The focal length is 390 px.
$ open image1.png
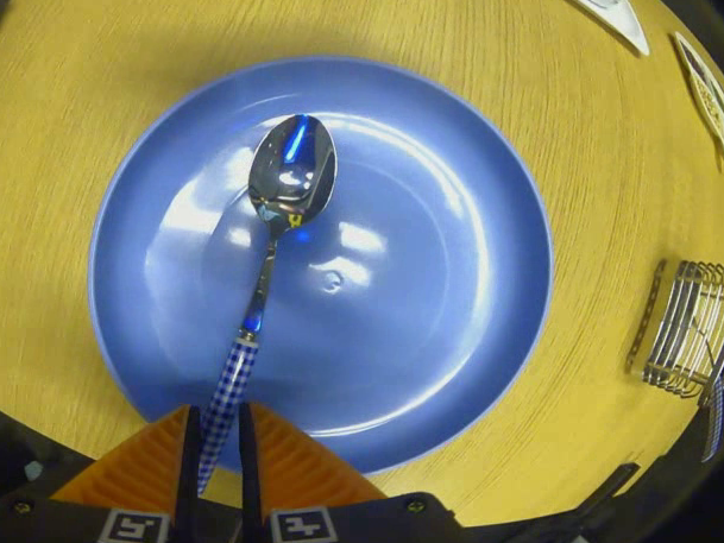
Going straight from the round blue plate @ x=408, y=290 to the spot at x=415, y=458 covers 92 mm.
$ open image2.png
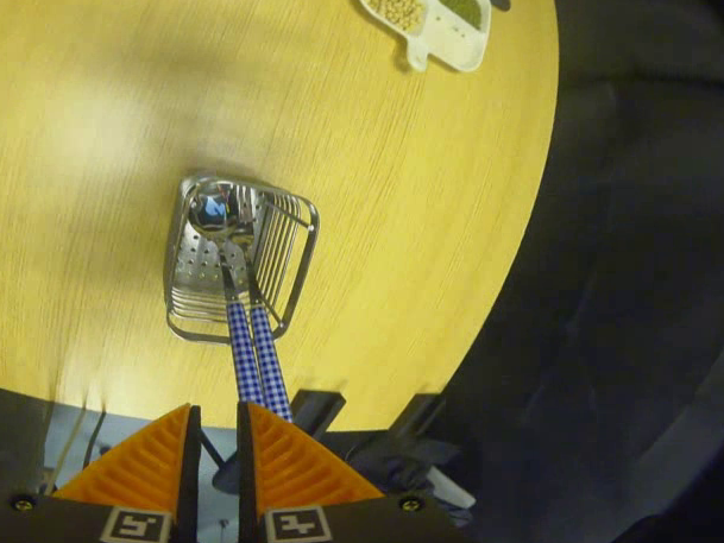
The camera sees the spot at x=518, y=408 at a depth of 629 mm.
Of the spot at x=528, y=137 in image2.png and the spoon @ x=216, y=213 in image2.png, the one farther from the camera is the spot at x=528, y=137 in image2.png.
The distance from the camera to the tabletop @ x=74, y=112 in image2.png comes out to 200 mm.
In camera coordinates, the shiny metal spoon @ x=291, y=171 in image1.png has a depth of 144 mm.
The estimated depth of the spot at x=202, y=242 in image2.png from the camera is 281 mm.
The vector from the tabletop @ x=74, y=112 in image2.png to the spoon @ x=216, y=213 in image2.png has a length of 143 mm.
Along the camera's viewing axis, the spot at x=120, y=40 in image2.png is 197 mm out.
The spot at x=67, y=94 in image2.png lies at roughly 192 mm from the camera.
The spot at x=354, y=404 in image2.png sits 453 mm from the camera.
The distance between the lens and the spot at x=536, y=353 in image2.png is 594 mm.
